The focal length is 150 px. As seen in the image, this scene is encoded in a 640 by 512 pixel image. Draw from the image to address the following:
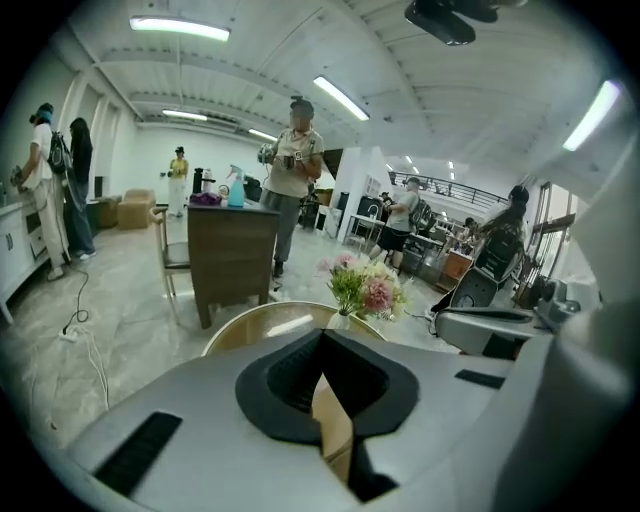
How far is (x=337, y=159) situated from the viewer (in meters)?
4.617

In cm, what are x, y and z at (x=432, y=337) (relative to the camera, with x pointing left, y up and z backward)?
(-110.6, -83.1, -119.5)

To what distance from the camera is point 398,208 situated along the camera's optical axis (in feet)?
7.343

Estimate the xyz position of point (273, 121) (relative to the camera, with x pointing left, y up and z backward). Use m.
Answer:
(1.324, 3.660, -3.235)

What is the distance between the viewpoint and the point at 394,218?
238.5 centimetres

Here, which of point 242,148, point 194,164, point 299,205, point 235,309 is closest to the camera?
point 235,309

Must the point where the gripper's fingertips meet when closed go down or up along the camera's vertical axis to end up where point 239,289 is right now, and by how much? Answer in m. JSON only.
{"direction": "down", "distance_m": 0.159}

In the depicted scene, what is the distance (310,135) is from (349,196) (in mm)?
2709

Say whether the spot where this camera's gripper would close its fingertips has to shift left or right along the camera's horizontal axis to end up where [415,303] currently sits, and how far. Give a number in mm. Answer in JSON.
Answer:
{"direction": "right", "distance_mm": 1216}

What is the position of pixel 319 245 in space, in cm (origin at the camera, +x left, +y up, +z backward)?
(4.8, 19.2, -316.7)

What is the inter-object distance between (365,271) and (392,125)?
367.2 cm

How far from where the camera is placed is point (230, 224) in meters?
0.664

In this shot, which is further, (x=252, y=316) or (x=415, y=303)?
(x=415, y=303)

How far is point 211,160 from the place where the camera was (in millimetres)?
3518

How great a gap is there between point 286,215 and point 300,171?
1.434ft

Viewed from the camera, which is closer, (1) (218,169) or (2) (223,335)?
(2) (223,335)

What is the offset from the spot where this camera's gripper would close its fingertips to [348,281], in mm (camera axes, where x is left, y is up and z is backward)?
(-54, -9, -233)

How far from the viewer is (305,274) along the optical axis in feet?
6.002

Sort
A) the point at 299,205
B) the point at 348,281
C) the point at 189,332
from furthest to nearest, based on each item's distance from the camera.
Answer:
1. the point at 299,205
2. the point at 189,332
3. the point at 348,281

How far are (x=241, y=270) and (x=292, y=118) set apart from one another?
1.308 meters

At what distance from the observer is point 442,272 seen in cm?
230.1

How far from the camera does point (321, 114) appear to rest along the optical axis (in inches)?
99.24

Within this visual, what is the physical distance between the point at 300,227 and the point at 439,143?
4.016 meters

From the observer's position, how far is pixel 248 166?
13.992ft

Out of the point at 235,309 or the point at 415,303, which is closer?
the point at 235,309

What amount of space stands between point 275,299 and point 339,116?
381.6 cm

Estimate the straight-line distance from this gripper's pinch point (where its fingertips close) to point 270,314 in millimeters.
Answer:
505
